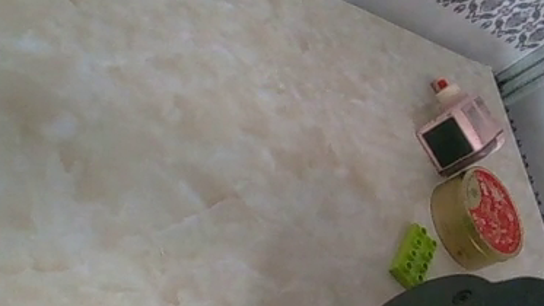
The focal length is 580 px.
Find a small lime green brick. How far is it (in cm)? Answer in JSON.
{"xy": [413, 257], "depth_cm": 49.9}
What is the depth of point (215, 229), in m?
0.389
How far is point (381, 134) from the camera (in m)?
0.561
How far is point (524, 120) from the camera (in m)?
0.843
